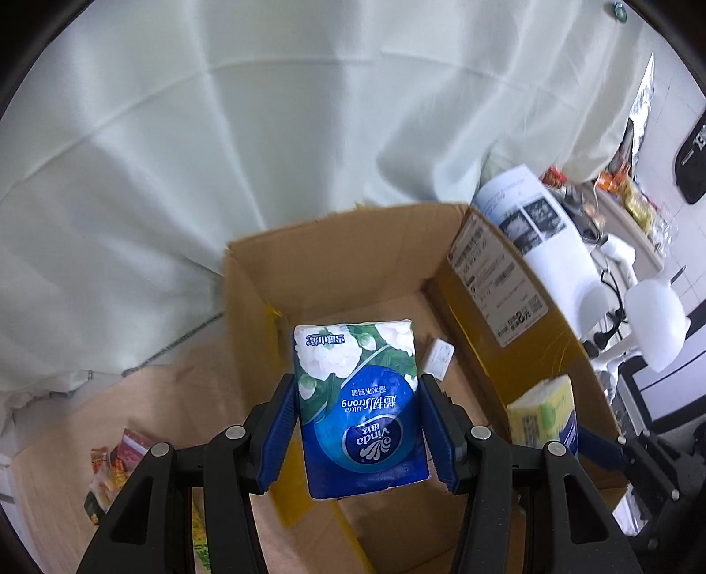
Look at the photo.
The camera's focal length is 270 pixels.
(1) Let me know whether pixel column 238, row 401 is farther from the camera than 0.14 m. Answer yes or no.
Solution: yes
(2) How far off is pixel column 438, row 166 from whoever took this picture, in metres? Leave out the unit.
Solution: 0.343
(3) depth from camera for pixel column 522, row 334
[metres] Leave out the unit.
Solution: 0.231
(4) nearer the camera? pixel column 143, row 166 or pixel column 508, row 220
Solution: pixel column 143, row 166
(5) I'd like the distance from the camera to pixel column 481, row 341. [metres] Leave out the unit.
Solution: 0.287
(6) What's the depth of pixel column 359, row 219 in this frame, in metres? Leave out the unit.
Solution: 0.224
